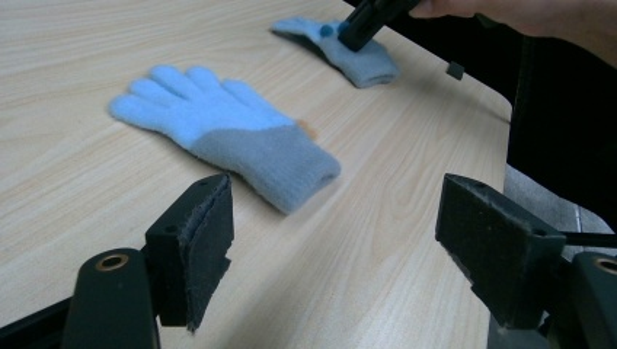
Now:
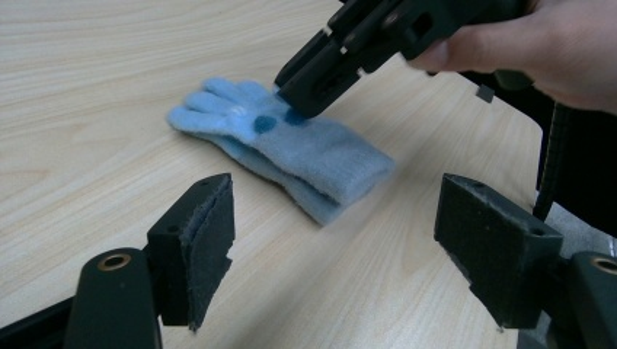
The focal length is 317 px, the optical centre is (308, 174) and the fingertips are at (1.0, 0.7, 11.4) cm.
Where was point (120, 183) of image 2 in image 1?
[53, 184]
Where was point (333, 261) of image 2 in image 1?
[299, 252]
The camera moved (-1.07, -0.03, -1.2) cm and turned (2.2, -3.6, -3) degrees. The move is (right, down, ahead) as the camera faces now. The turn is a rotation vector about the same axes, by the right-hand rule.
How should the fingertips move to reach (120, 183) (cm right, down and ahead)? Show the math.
Same point in image 1: (53, 184)
Lens distortion: small
Without the rotation = (53, 184) rotated by (-2.2, 3.6, 3) degrees = (84, 183)
Disparity in x = 84 - 120 = -36 px
Pixels from centre = 84 - 308 = -224 px
Depth = (focal length · move right - pixels from centre · move ahead) / disparity = (317 · (-1.07) - (-224) · (-1.2)) / (-36) = (-339.19 - 268.8) / (-36) = -607.99 / (-36) = 16.9 cm
Right of the camera = (x - centre x) · depth / focal length = (120 - 308) · 16.9 / 317 = -10.0 cm
Down from the camera = (y - centre y) · depth / focal length = (183 - 174) · 16.9 / 317 = 0.5 cm
Offset = (right, down, depth) - fingertips = (-10.0, 0.5, 16.9) - (1.0, 0.7, 11.4) = (-11.0, -0.2, 5.5) cm
Would closing now pinch that exact spot? no
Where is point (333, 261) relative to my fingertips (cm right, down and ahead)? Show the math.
Same point in image 1: (299, 252)
Lens distortion: small
Without the rotation = (299, 252) rotated by (-2.2, 3.6, 3) degrees = (314, 265)
Disparity in x = 314 - 333 = -19 px
Pixels from centre = 314 - 308 = 6 px
Depth = (focal length · move right - pixels from centre · move ahead) / disparity = (317 · (-1.07) - 6 · (-1.2)) / (-19) = (-339.19 - (-7.2)) / (-19) = -331.99 / (-19) = 17.5 cm
Right of the camera = (x - centre x) · depth / focal length = (333 - 308) · 17.5 / 317 = 1.4 cm
Down from the camera = (y - centre y) · depth / focal length = (261 - 174) · 17.5 / 317 = 4.8 cm
Offset = (right, down, depth) - fingertips = (1.4, 4.8, 17.5) - (1.0, 0.7, 11.4) = (0.4, 4.1, 6.1) cm
Would closing now pinch that exact spot? no
